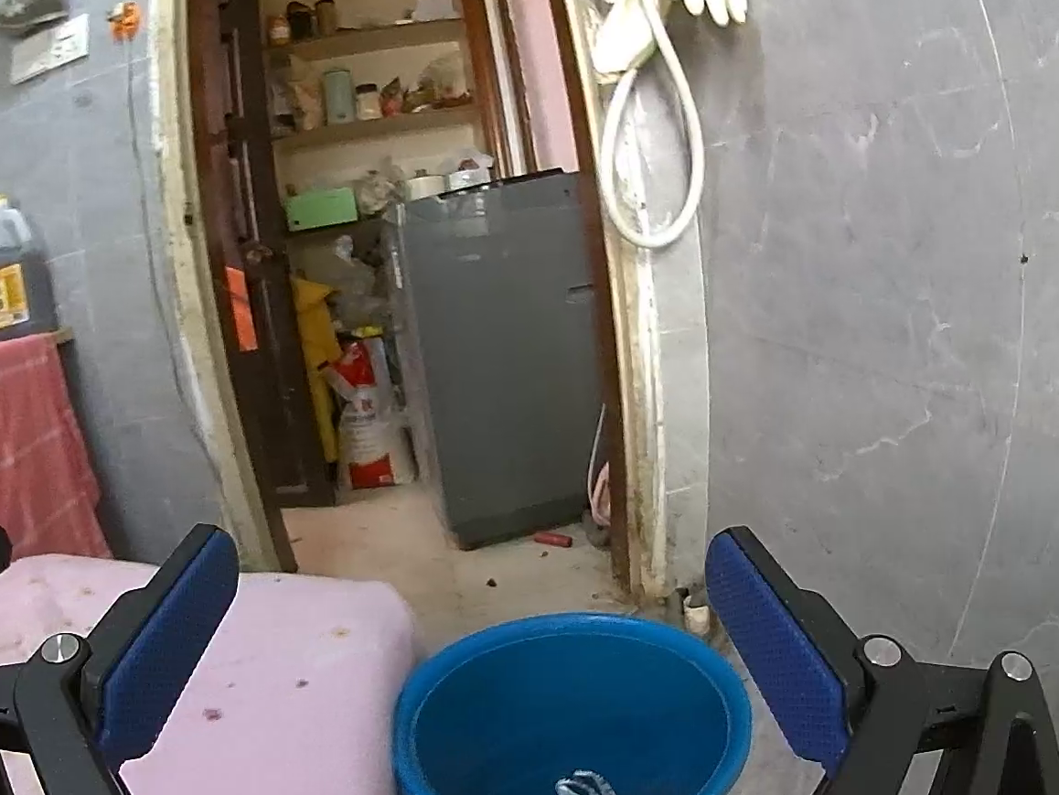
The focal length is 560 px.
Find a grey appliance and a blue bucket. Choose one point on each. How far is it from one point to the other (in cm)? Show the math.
Grey appliance: pixel (487, 269), depth ≈ 121.3 cm
Blue bucket: pixel (523, 703), depth ≈ 46.0 cm
Difference across the image ≈ 52.7 cm
Depth difference = 121.3 − 46.0 = 75.3 cm
Straight-line distance = √(difference across the image² + depth difference²) = √(52.7² + 75.3²) = 91.9 cm
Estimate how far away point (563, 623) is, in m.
0.469
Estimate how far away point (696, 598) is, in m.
0.945
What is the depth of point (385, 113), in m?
1.943
